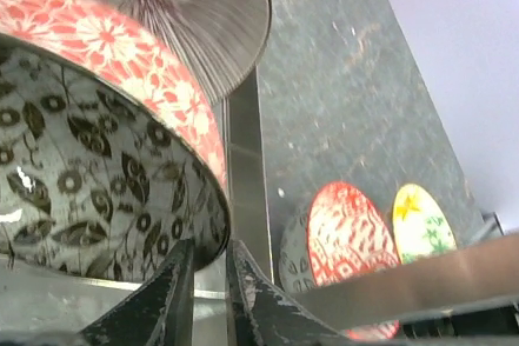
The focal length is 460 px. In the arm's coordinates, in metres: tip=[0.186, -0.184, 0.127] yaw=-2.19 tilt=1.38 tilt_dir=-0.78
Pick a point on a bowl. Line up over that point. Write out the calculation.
Bowl: pixel (13, 106)
Spot straight below the gripper: (55, 304)
Offset right in the picture ~ -0.062 m
Offset up in the picture ~ 0.039 m
Picture right, in the arm's axes = (cos(yaw), sin(yaw)) = (cos(-2.19), sin(-2.19)) = (-0.580, -0.814)
Picture up, in the arm's axes = (-sin(yaw), cos(yaw)) = (0.814, -0.580)
Move = offset right * picture right + offset up * picture up = -0.062 * (-0.580, -0.814) + 0.039 * (0.814, -0.580) = (0.068, 0.028) m
Target = tip + move = (0.186, -0.184) + (0.068, 0.028) = (0.254, -0.156) m
Distance to move = sqrt(0.068**2 + 0.028**2) = 0.074 m
Lined up to begin with (within 0.02 m)? 0.074 >= 0.02, so no
